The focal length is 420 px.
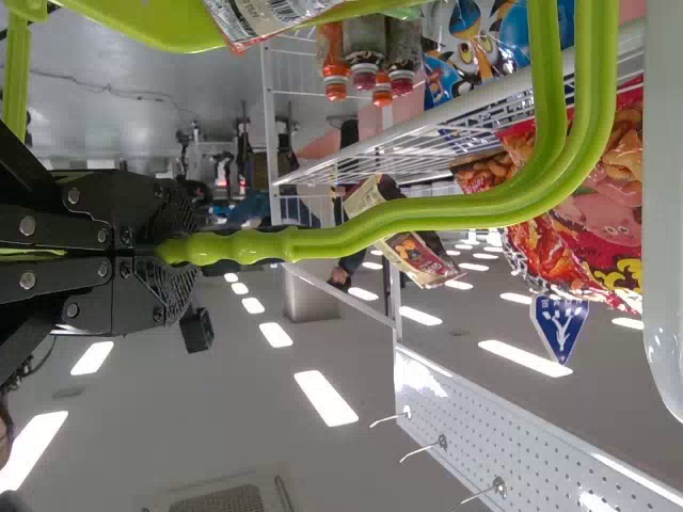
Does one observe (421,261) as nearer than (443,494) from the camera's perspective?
Yes

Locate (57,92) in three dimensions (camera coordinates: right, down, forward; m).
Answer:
(-1.973, -1.112, 2.886)

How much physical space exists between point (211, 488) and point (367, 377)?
5.450ft

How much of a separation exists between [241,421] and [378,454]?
3.613 ft

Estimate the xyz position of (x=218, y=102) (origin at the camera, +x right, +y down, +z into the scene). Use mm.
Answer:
(-978, -1191, 3334)

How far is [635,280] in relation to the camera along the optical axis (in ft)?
1.113

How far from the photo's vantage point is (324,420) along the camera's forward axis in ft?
10.800

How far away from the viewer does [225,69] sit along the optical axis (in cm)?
277.3

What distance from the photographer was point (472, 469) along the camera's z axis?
0.685 meters

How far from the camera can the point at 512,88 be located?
232mm

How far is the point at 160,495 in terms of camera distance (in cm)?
262.5

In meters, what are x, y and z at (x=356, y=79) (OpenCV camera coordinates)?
(0.027, -0.285, 0.690)

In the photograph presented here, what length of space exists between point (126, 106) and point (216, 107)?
67.4 centimetres

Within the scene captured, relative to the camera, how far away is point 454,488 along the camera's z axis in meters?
2.655

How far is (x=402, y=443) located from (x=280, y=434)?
0.912 meters

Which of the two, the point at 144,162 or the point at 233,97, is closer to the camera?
the point at 233,97

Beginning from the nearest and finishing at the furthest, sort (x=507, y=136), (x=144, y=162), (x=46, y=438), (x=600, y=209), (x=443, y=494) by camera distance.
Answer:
(x=600, y=209)
(x=507, y=136)
(x=443, y=494)
(x=46, y=438)
(x=144, y=162)

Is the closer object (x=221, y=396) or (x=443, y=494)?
(x=443, y=494)

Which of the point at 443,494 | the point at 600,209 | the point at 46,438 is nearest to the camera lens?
the point at 600,209

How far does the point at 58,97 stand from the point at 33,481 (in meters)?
2.653

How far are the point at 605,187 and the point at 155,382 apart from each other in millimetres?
4175

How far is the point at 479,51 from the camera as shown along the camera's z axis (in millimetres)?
496

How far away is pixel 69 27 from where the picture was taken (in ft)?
7.067
